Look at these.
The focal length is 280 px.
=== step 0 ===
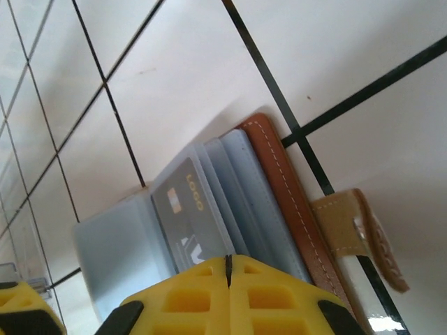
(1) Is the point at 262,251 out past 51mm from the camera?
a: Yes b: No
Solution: a
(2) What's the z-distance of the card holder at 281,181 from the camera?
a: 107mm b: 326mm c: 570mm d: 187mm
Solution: a
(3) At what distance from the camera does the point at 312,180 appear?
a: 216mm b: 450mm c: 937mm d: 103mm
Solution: d
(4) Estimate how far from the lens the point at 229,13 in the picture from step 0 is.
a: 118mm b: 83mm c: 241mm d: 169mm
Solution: a
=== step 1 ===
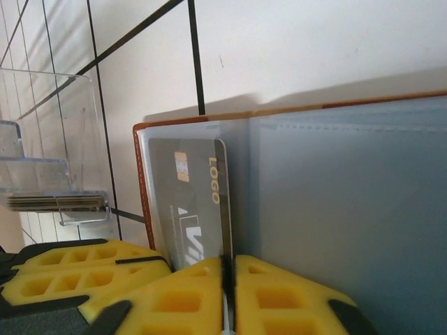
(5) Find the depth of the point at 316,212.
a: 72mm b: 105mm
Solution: a
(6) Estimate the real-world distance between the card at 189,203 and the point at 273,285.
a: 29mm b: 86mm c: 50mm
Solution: c
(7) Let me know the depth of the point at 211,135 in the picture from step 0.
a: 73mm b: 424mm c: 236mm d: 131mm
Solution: d
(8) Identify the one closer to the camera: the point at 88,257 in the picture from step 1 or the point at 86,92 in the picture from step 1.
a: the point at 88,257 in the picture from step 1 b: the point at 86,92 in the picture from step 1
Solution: a
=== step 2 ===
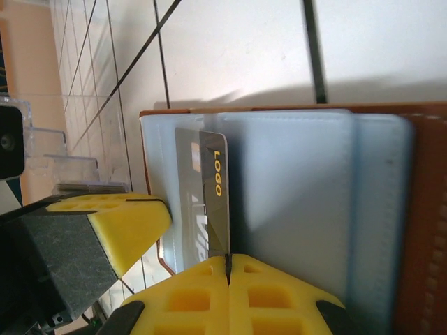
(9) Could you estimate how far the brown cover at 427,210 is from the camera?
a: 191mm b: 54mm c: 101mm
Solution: b
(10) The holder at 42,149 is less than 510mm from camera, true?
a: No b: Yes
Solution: b
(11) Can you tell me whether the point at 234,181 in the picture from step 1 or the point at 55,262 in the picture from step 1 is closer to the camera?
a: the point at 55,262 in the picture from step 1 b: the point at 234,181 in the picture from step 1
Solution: b
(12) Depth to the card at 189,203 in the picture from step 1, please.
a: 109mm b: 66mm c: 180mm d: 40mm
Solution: a
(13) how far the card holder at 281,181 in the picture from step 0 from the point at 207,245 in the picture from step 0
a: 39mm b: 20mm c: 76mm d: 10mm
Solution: a
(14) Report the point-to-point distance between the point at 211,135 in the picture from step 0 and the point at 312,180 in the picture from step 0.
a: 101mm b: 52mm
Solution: b
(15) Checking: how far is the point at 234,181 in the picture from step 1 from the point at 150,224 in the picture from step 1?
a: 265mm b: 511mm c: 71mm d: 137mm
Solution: c
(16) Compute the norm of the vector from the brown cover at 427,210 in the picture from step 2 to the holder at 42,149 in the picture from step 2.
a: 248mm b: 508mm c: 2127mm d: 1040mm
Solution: a
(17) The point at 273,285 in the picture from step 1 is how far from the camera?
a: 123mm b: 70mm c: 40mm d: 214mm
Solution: b
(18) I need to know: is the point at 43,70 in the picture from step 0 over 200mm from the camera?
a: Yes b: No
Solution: a
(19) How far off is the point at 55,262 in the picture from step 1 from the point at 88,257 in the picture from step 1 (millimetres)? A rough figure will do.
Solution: 17mm.
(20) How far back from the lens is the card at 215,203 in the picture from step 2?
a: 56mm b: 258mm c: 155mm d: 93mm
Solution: d
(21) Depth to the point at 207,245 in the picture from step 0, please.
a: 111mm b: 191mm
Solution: a
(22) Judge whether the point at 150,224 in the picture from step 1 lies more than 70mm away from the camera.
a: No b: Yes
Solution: b
